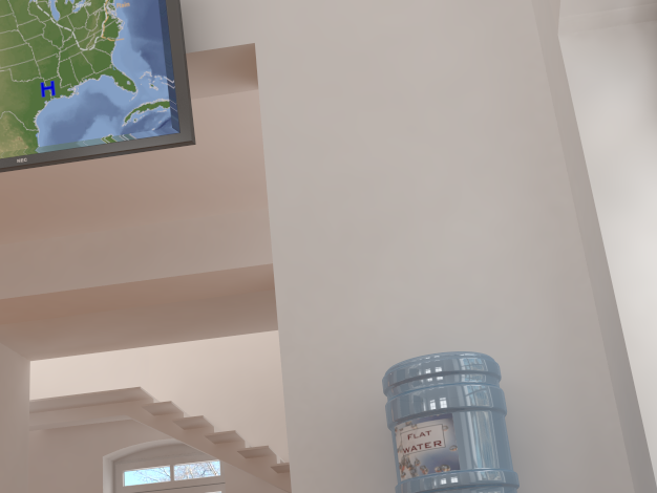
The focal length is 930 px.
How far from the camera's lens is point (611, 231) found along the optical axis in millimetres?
3036

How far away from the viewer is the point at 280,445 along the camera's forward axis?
31.6ft

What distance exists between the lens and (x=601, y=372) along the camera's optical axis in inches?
125

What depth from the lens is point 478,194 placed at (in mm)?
3467

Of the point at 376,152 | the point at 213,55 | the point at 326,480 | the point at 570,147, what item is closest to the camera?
the point at 326,480

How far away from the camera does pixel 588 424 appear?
10.2 ft

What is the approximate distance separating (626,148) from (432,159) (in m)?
0.72

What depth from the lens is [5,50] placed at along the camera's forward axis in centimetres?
372

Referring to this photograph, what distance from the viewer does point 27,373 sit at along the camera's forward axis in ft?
29.1

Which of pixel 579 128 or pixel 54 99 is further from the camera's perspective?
pixel 54 99

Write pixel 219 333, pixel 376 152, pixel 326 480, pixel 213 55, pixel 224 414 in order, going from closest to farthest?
pixel 326 480 → pixel 376 152 → pixel 213 55 → pixel 219 333 → pixel 224 414

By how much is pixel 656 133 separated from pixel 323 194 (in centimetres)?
119

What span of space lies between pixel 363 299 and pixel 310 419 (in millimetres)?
473

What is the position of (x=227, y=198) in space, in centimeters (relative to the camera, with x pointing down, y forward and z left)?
(-31, 606, 66)

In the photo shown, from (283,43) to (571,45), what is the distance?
115 centimetres

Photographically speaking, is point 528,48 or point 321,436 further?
point 528,48

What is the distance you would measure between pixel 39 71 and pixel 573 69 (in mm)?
2048

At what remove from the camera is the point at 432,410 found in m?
2.75

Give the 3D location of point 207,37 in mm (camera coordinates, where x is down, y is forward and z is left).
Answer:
(-863, 3857, 500)

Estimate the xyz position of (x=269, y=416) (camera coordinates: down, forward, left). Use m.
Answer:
(1.80, 9.75, 0.62)

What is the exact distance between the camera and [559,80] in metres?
3.39

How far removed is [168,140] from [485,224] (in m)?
1.26

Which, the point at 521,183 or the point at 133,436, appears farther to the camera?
the point at 133,436
